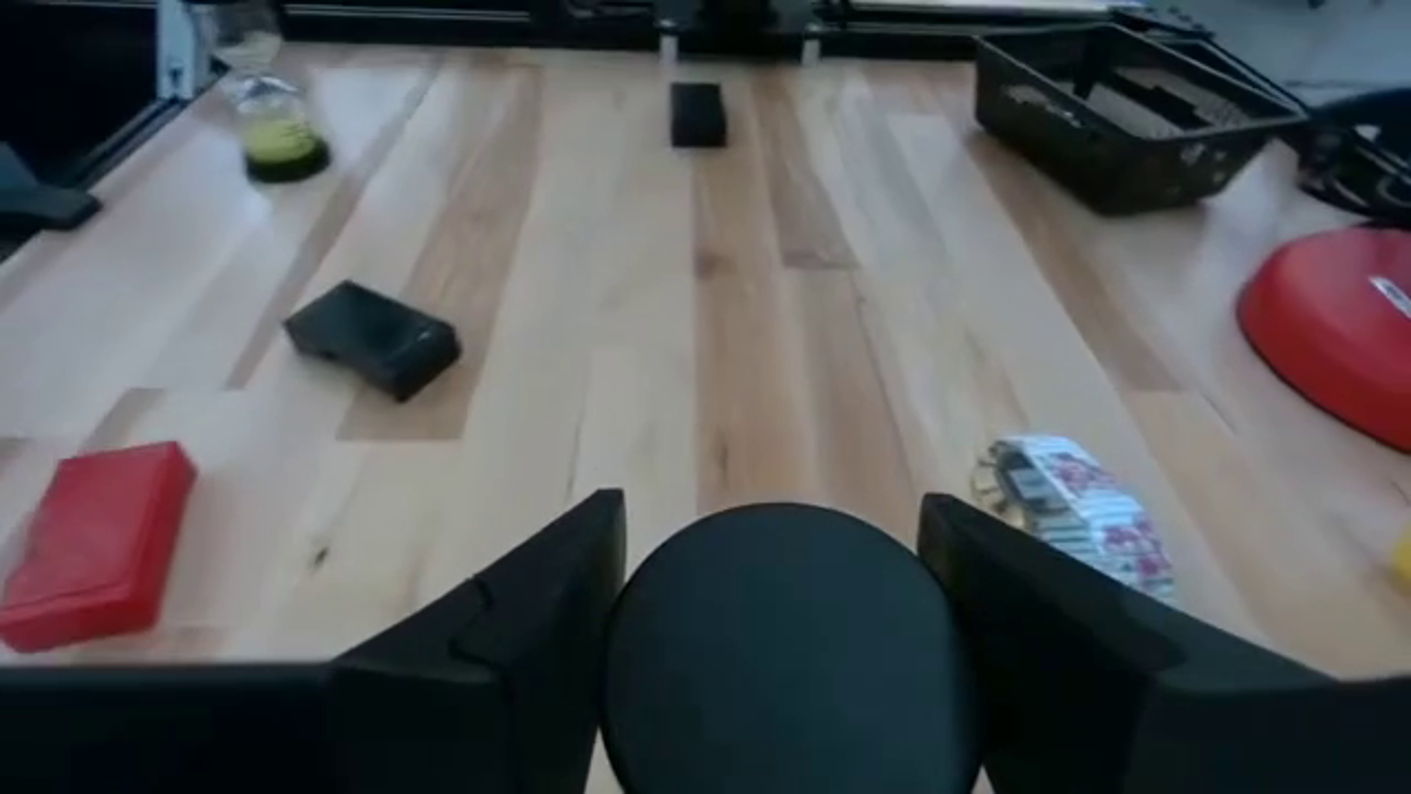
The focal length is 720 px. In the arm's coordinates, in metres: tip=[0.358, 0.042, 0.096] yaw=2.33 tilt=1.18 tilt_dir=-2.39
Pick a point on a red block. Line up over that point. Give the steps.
Red block: at (84, 585)
Spot straight below the gripper: (739, 790)
Error right in the image ≈ -0.184 m
Error up in the image ≈ 0.043 m
Image right, in the arm's axes = (cos(yaw), sin(yaw)) = (cos(2.33), sin(2.33)) = (-0.688, 0.725)
Image up, in the arm's axes = (-sin(yaw), cos(yaw)) = (-0.725, -0.688)
Move = error right × image right + error up × image up = -0.184 × (-0.688, 0.725) + 0.043 × (-0.725, -0.688) = (0.095, -0.163) m
Goal = tip + move = (0.358, 0.042) + (0.095, -0.163) = (0.453, -0.121) m
Length of the move = √(0.095² + (-0.163)²) = 0.189 m
Lined up before moving (within 0.02 m)? 0.189 ≥ 0.02, so no
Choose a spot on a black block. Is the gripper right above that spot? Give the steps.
Black block: at (697, 109)
Spot straight below the gripper: (739, 790)
Error right in the image ≈ -0.016 m
Error up in the image ≈ 0.386 m
Image right, in the arm's axes = (cos(yaw), sin(yaw)) = (cos(2.33), sin(2.33)) = (-0.688, 0.725)
Image up, in the arm's axes = (-sin(yaw), cos(yaw)) = (-0.725, -0.688)
Move = error right × image right + error up × image up = -0.016 × (-0.688, 0.725) + 0.386 × (-0.725, -0.688) = (-0.269, -0.277) m
Goal = tip + move = (0.358, 0.042) + (-0.269, -0.277) = (0.089, -0.235) m
Length of the move = √((-0.269)² + (-0.277)²) = 0.386 m
Lined up (within 0.02 m)? 0.386 ≥ 0.02, so no
